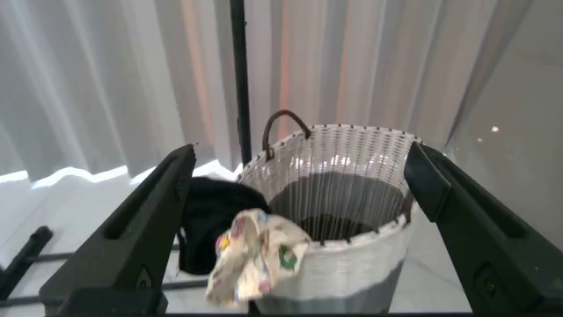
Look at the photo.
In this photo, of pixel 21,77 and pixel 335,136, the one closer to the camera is pixel 335,136.
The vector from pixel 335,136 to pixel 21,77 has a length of 46.8 inches.
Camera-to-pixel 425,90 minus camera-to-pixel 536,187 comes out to 12.8 inches.
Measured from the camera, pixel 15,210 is 40.3 inches away.
